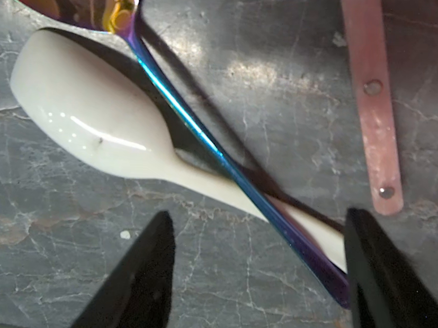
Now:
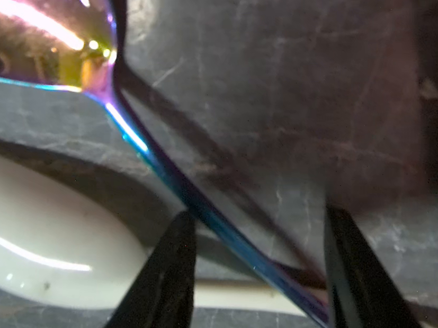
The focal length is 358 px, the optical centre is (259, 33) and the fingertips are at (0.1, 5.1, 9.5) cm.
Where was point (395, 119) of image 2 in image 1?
[319, 61]
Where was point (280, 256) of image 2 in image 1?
[249, 172]
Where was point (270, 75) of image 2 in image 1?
[234, 27]
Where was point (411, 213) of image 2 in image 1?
[340, 139]
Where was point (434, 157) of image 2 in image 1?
[349, 92]
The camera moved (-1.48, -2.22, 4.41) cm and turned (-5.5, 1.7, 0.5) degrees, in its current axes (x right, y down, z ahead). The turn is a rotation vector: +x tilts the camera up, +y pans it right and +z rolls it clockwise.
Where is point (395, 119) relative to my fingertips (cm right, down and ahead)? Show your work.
Match in image 1: (319, 61)
Lens distortion: small
With the camera's turn undone = (319, 61) rotated by (5.5, -1.7, -0.5) degrees = (308, 26)
Parallax in y = 26 - 119 = -93 px
Pixels from centre = 26 - 33 = -7 px
Depth = (focal length * move down - pixels from centre * move ahead) / parallax = (358 * (-2.22) - (-7) * 4.41) / (-93) = (-794.76 - (-30.87)) / (-93) = -763.89 / (-93) = 8.2 cm
Right of the camera = (x - centre x) * depth / focal length = (395 - 259) * 8.2 / 358 = 3.1 cm
Down from the camera = (y - centre y) * depth / focal length = (119 - 33) * 8.2 / 358 = 2.0 cm
From the fingertips = (right, down, depth) - fingertips = (3.1, 2.0, 8.2) - (0.1, 5.1, 9.5) = (3.0, -3.1, -1.3) cm
Is that point where the fingertips would close? no
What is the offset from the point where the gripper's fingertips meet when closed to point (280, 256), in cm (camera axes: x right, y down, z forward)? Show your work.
Match in image 1: (249, 172)
Lens distortion: small
With the camera's turn undone = (249, 172) rotated by (5.5, -1.7, -0.5) degrees = (240, 134)
Parallax in y = 134 - 256 = -122 px
Pixels from centre = 134 - 33 = 101 px
Depth = (focal length * move down - pixels from centre * move ahead) / parallax = (358 * (-2.22) - 101 * 4.41) / (-122) = (-794.76 - 445.41) / (-122) = -1240.17 / (-122) = 10.2 cm
Right of the camera ~ 0.6 cm
Down from the camera ~ 6.0 cm
From the fingertips = (right, down, depth) - fingertips = (0.6, 6.0, 10.2) - (0.1, 5.1, 9.5) = (0.5, 0.9, 0.7) cm
Is that point where the fingertips would close? maybe
